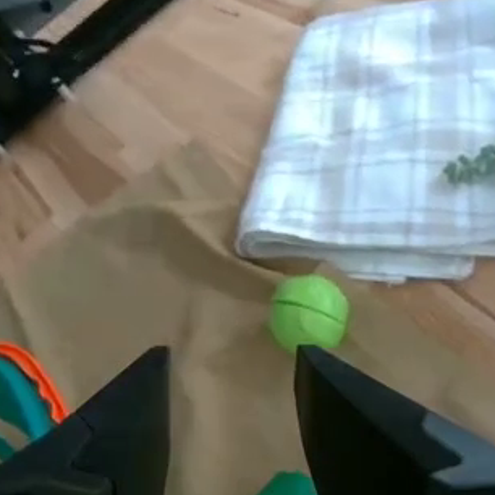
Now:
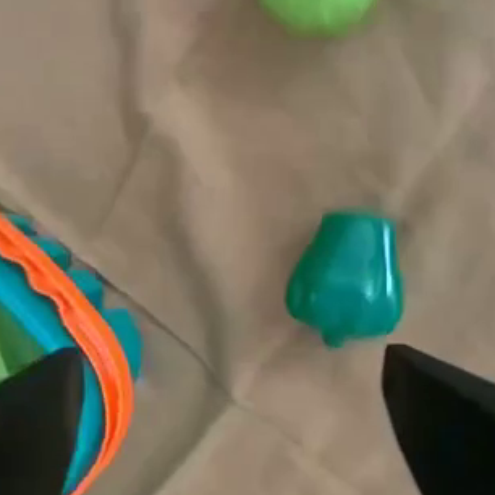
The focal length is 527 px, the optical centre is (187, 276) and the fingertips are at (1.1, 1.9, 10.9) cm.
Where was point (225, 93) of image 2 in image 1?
[235, 380]
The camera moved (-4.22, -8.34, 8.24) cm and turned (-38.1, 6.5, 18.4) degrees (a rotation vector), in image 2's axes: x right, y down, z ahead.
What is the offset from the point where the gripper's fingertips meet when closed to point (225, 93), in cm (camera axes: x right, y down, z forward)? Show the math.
Match in image 1: (235, 380)
Lens distortion: small
With the camera's turn undone = (235, 380) rotated by (38.1, -6.5, -18.4) degrees = (147, 2)
Parallax in y = 2 - 93 = -91 px
Pixels from centre = 2 - 276 = -274 px
Depth = (focal length · move down - pixels from centre · move ahead) / parallax = (527 · (-8.34) - (-274) · 8.24) / (-91) = (-4395.18 - (-2257.76)) / (-91) = -2137.42 / (-91) = 23.5 cm
Right of the camera = (x - centre x) · depth / focal length = (225 - 187) · 23.5 / 527 = 1.7 cm
Down from the camera = (y - centre y) · depth / focal length = (93 - 276) · 23.5 / 527 = -8.2 cm
Offset = (right, down, depth) - fingertips = (1.7, -8.2, 23.5) - (1.1, 1.9, 10.9) = (0.6, -10.1, 12.6) cm
Would the fingertips close on that exact spot? no
